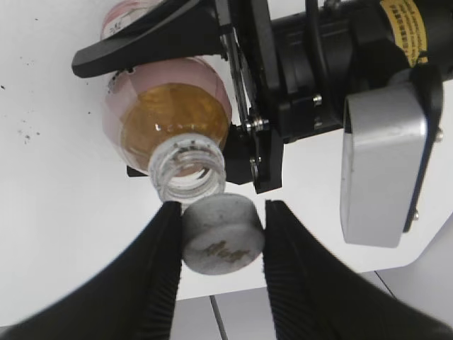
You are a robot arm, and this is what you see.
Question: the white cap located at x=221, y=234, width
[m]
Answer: roughly 0.025 m

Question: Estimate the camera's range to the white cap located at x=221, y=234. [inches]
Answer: roughly 4.1 in

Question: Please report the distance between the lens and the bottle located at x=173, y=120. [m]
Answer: roughly 0.136 m

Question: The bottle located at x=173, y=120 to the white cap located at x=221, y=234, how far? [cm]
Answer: roughly 5.2 cm

